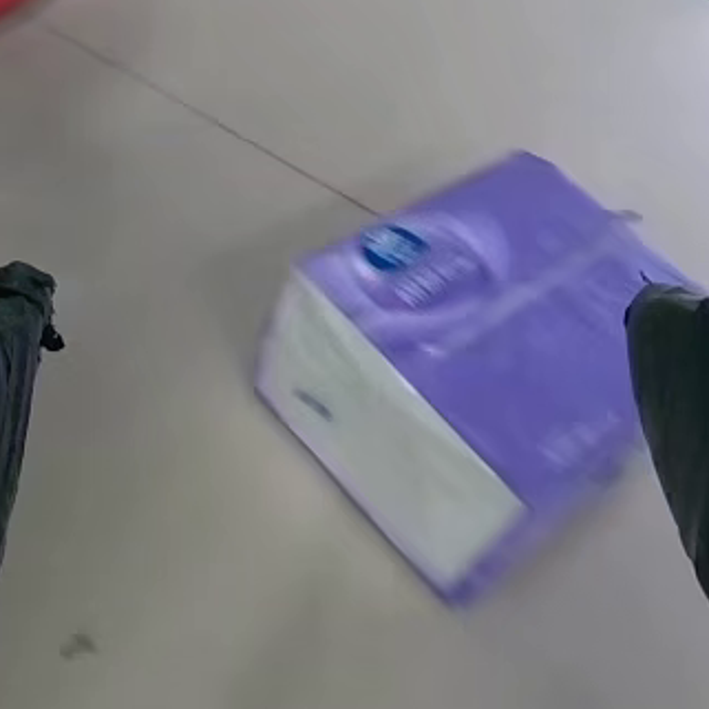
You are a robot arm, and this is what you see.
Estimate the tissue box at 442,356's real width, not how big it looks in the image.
0.113 meters
